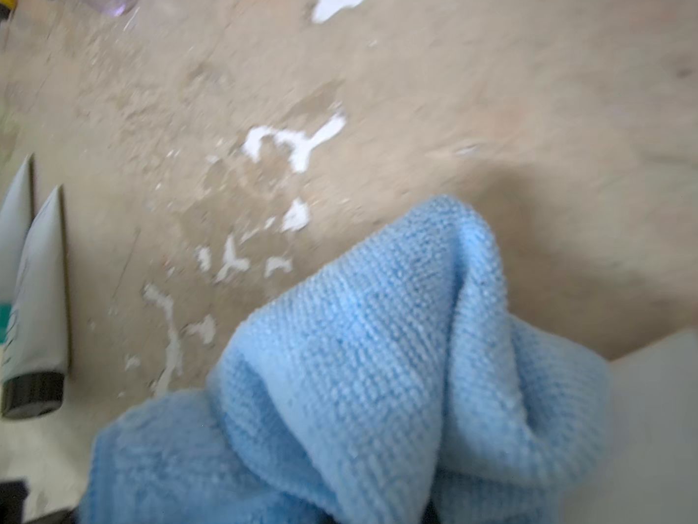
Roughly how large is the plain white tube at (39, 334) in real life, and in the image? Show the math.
Physical size ≈ 15.2 cm
Opposite edges: (26, 417), (61, 202)
Size in the image = √((61 − 26)² + (417 − 202)²) = 218 px
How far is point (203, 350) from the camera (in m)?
0.169
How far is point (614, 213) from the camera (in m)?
0.096
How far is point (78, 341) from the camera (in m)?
0.228
